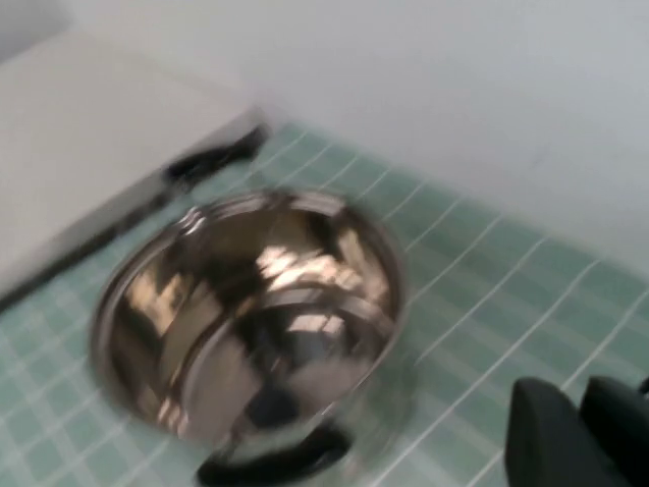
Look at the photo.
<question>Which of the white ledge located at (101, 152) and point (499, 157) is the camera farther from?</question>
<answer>white ledge located at (101, 152)</answer>
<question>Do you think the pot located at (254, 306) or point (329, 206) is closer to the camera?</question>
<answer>point (329, 206)</answer>
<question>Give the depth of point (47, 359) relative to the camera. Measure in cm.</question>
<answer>60.9</answer>
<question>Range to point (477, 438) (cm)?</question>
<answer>46.5</answer>
